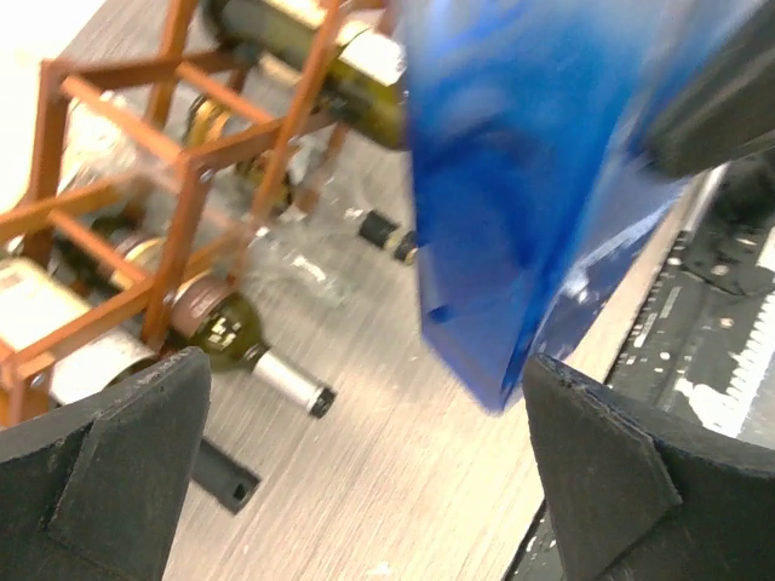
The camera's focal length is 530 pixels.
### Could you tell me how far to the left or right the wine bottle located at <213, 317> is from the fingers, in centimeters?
Left 12.8 centimeters.

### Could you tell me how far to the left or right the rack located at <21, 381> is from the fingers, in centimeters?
Left 19.4 centimeters.

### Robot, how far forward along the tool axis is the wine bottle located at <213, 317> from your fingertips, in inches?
Around 7.0 inches.

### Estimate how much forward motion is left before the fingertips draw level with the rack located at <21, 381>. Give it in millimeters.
Around 66 millimeters.

